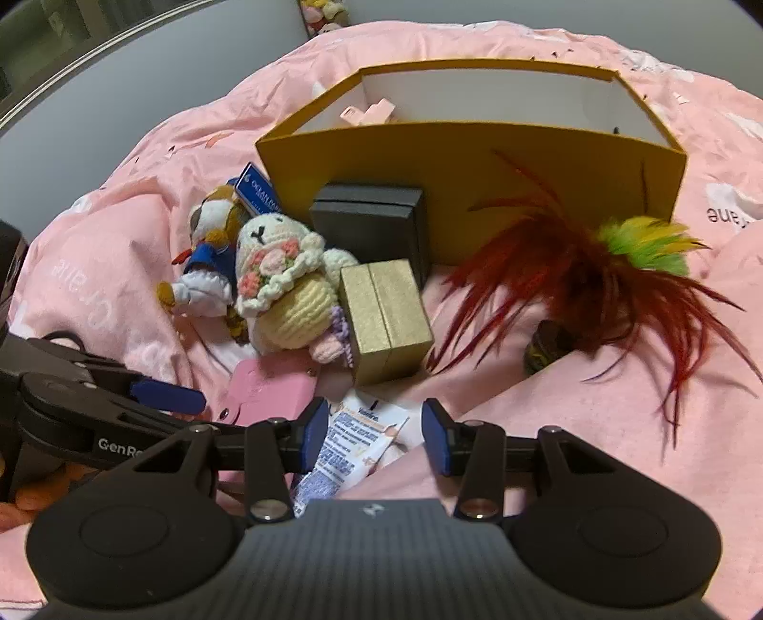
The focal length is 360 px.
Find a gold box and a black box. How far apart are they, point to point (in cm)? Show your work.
Gold box: pixel (386, 319), depth ≈ 20.3 cm
Black box: pixel (372, 223), depth ≈ 22.1 cm
Difference in the image plane ≈ 6.1 cm
Depth difference = 22.1 − 20.3 = 1.8 cm
Straight-line distance = √(difference in the image plane² + depth difference²) = √(6.1² + 1.8²) = 6.4 cm
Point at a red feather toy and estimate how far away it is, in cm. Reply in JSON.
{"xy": [563, 285], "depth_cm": 13.9}
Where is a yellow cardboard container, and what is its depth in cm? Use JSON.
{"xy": [477, 176], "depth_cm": 20.2}
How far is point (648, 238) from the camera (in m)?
0.14
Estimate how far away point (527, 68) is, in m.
0.28
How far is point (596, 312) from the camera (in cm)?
13.4
